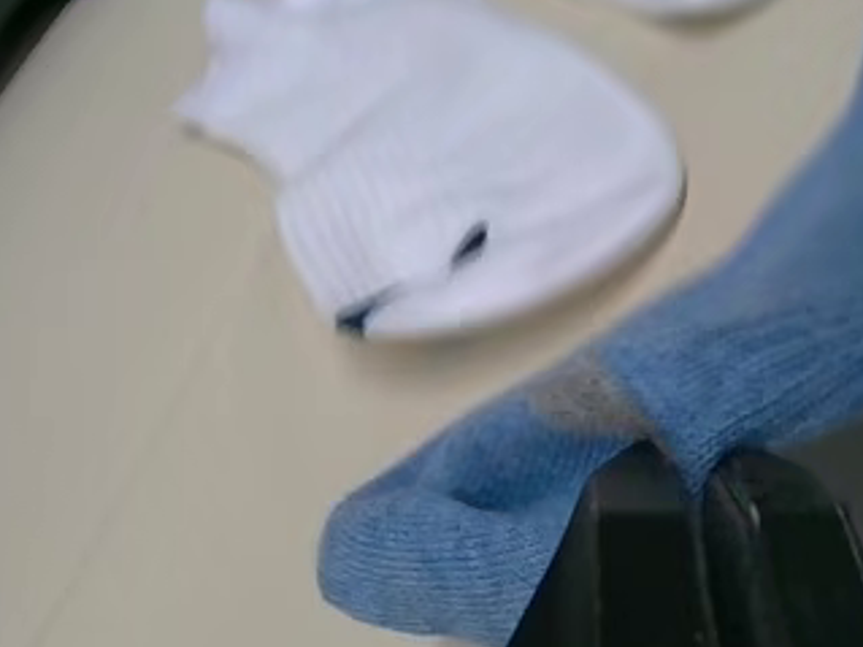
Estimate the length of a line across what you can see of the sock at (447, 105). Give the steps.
Real size ≈ 8.3 cm
Edge pixels: (280, 225), (549, 33)
Apparent size = √((549 - 280)² + (225 - 33)²) = 330 px
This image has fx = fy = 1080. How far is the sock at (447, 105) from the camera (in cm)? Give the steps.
Depth = focal length × real size / apparent size = 1080 × 8.3 / 330 = 27.2 cm
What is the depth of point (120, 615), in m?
0.230
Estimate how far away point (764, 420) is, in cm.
9.5
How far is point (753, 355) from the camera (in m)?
0.098
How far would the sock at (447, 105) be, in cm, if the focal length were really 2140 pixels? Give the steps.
Depth = focal length × real size / apparent size = 2140 × 8.3 / 330 = 53.8 cm
